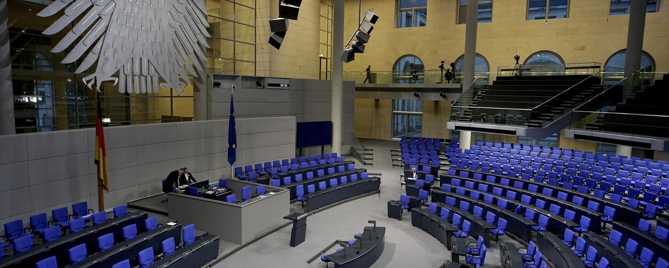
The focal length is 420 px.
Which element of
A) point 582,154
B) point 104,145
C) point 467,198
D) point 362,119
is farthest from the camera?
point 362,119

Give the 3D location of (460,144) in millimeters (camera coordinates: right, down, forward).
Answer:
(6982, 568, 23375)

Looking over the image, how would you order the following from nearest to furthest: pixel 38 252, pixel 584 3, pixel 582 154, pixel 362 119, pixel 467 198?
pixel 38 252 < pixel 467 198 < pixel 582 154 < pixel 584 3 < pixel 362 119

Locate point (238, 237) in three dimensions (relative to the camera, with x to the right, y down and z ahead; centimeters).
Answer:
(-244, 262, 1074)

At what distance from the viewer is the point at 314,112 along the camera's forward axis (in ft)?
74.6

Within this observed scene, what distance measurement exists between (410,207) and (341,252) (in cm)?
497

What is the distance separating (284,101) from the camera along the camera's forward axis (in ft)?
68.9

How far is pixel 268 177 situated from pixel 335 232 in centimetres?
454

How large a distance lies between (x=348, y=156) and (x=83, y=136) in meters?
14.4

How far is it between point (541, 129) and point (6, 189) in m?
18.8

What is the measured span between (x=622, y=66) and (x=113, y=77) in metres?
25.9

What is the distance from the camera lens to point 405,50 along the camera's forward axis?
3036cm

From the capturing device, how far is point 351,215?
13578mm

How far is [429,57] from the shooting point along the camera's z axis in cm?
2958

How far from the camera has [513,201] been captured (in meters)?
12.8

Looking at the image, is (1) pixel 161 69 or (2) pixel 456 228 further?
(1) pixel 161 69

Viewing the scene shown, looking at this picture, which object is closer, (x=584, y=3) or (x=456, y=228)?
(x=456, y=228)

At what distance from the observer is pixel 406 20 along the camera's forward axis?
1197 inches

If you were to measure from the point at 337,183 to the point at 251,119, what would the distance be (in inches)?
210

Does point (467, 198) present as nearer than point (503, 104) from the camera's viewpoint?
Yes

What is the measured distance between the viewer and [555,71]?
24375 millimetres

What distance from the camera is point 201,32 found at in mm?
15180

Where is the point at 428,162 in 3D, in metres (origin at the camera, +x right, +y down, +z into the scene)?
(4.38, 1.32, 19.66)
